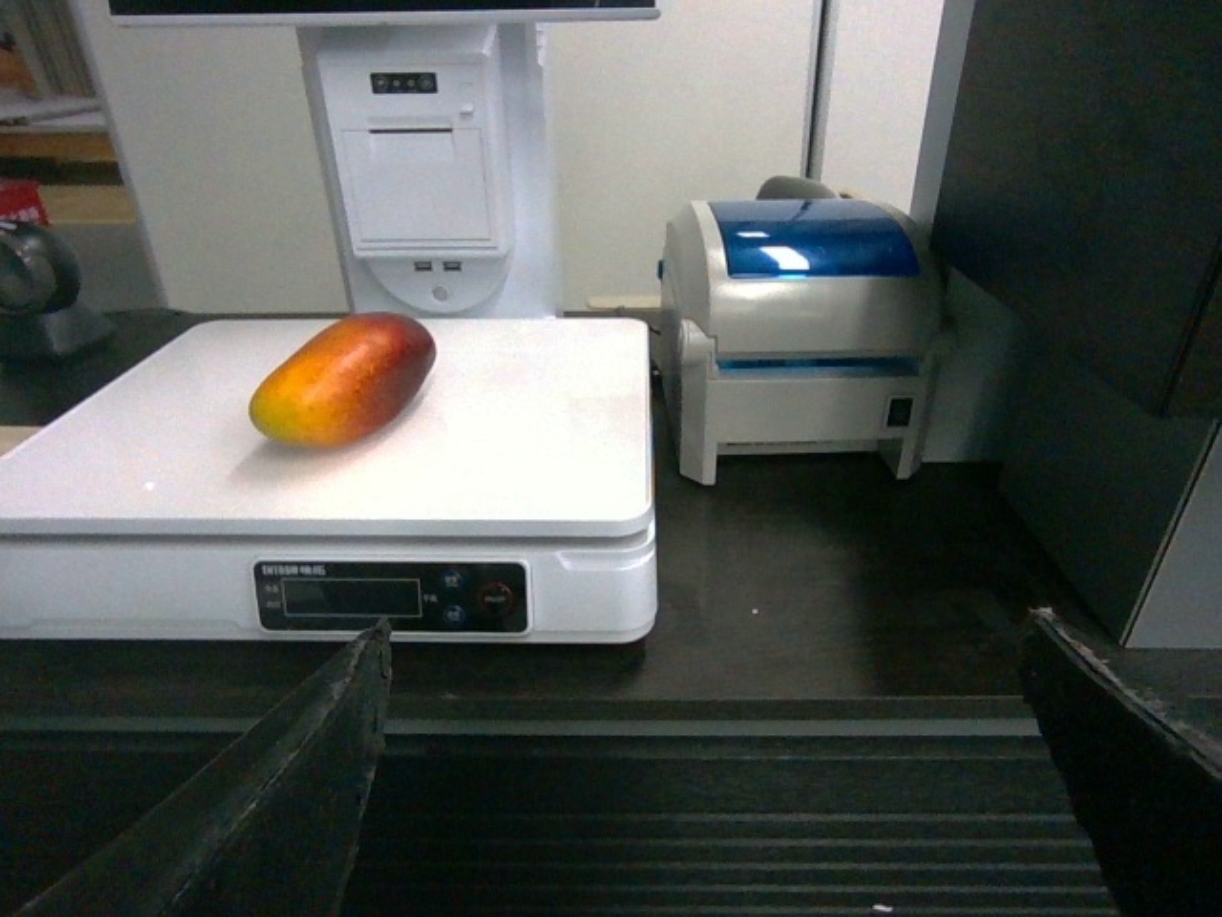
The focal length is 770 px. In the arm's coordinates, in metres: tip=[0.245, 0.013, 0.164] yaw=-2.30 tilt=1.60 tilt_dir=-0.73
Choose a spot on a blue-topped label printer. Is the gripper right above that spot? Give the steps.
Blue-topped label printer: pixel (799, 304)
Spot straight below the gripper: below the image
Error right in the image ≈ 0.099 m
Error up in the image ≈ 0.417 m
Image right, in the arm's axes = (cos(yaw), sin(yaw)) = (cos(-2.30), sin(-2.30)) = (-0.666, -0.746)
Image up, in the arm's axes = (-sin(yaw), cos(yaw)) = (0.746, -0.666)
Move = error right × image right + error up × image up = 0.099 × (-0.666, -0.746) + 0.417 × (0.746, -0.666) = (0.245, -0.352) m
Goal = tip + move = (0.245, 0.013) + (0.245, -0.352) = (0.490, -0.339) m
Length of the move = √(0.245² + (-0.352)²) = 0.429 m
Lined up (within 0.02 m)? 0.429 ≥ 0.02, so no
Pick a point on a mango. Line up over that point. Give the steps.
Mango: pixel (350, 381)
Spot straight below the gripper: below the image
Error right in the image ≈ -0.156 m
Error up in the image ≈ 0.294 m
Image right, in the arm's axes = (cos(yaw), sin(yaw)) = (cos(-2.30), sin(-2.30)) = (-0.666, -0.746)
Image up, in the arm's axes = (-sin(yaw), cos(yaw)) = (0.746, -0.666)
Move = error right × image right + error up × image up = -0.156 × (-0.666, -0.746) + 0.294 × (0.746, -0.666) = (0.323, -0.079) m
Goal = tip + move = (0.245, 0.013) + (0.323, -0.079) = (0.568, -0.066) m
Length of the move = √(0.323² + (-0.079)²) = 0.333 m
Lined up to begin with (within 0.02 m)? 0.333 ≥ 0.02, so no
